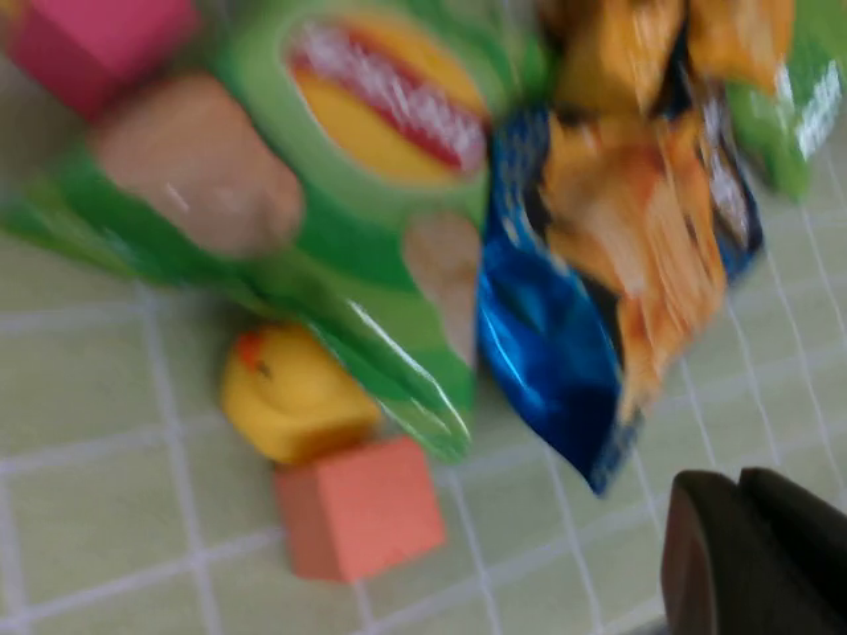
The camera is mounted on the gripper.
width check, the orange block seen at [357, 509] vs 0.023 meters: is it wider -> Yes.
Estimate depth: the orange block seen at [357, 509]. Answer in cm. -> 23.7 centimeters.
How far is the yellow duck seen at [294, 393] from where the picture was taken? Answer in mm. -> 236 millimeters.
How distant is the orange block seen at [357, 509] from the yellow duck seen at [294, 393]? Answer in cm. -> 3.9 centimeters.
